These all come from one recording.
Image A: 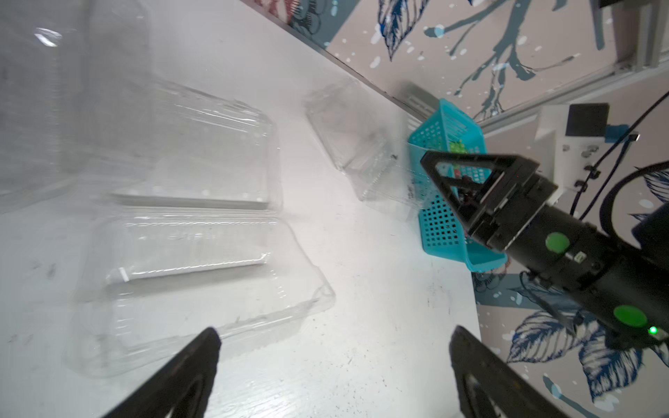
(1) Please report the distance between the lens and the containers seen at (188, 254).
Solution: 0.248 m
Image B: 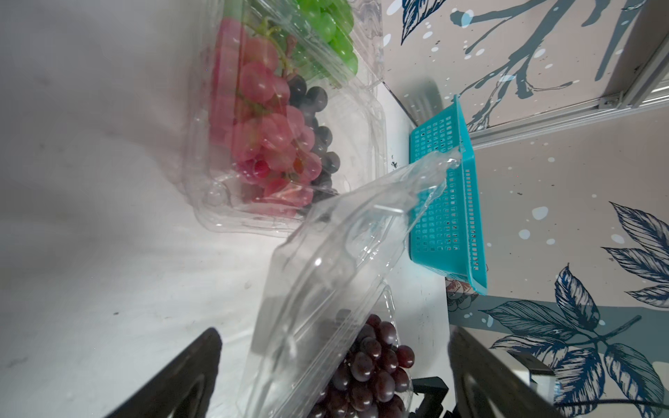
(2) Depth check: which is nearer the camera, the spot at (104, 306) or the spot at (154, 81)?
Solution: the spot at (104, 306)
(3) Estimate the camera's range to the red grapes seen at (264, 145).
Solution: 0.127 m
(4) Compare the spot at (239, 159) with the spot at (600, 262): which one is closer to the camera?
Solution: the spot at (239, 159)
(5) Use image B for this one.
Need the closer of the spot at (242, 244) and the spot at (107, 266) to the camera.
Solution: the spot at (107, 266)
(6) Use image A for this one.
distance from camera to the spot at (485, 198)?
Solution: 0.188 m
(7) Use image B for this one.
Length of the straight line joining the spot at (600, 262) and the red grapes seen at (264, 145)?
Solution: 0.748 m
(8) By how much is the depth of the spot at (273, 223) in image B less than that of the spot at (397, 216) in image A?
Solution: 0.306 m
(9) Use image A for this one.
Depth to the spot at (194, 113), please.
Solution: 0.278 m
